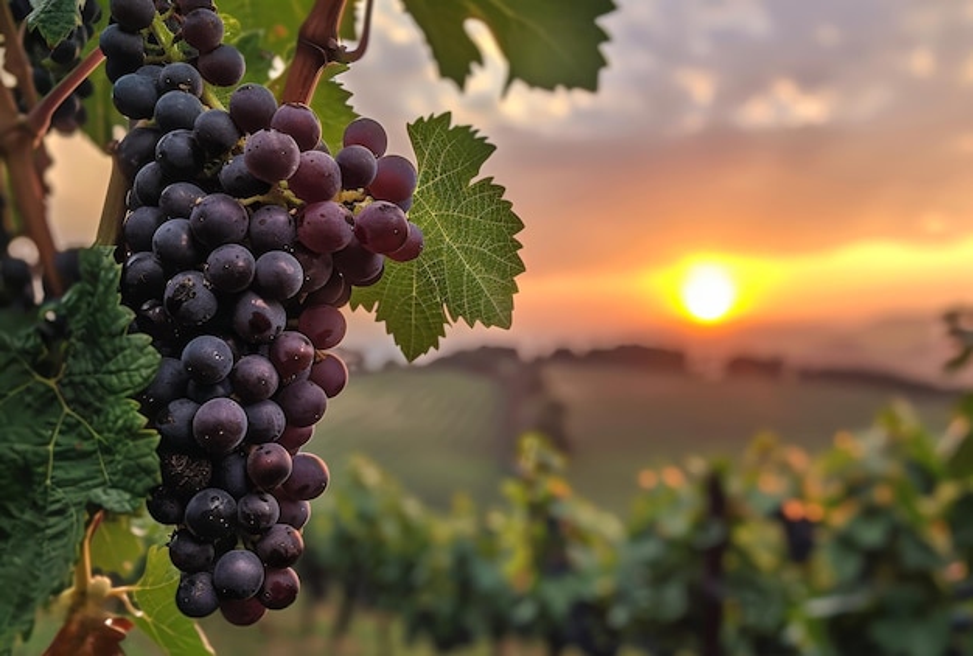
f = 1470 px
Who's closer to the camera, the green grape leaf at (451,244) or the dark purple grape at (219,219)?
The dark purple grape.
Not the pixel distance, the real one: how far is the green grape leaf at (451,244) from the surface at (502,244)? Roughly is fine.
Around 16 millimetres.
Which one is less deep in the scene, the surface at (454,193) or the single grape at (219,425)?
The single grape at (219,425).
